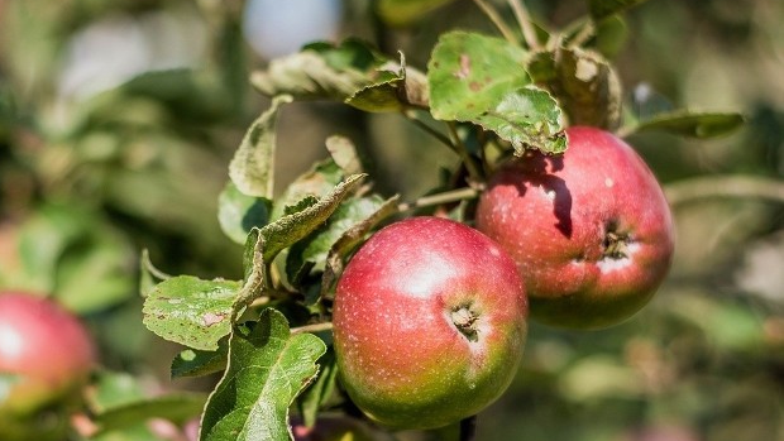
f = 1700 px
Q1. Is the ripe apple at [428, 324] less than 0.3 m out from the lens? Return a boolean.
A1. False

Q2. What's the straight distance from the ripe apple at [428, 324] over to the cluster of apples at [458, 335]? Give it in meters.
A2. Around 0.011 m.

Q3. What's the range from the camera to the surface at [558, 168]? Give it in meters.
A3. Around 0.588 m.

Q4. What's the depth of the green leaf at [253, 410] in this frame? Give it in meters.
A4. Around 0.566 m.

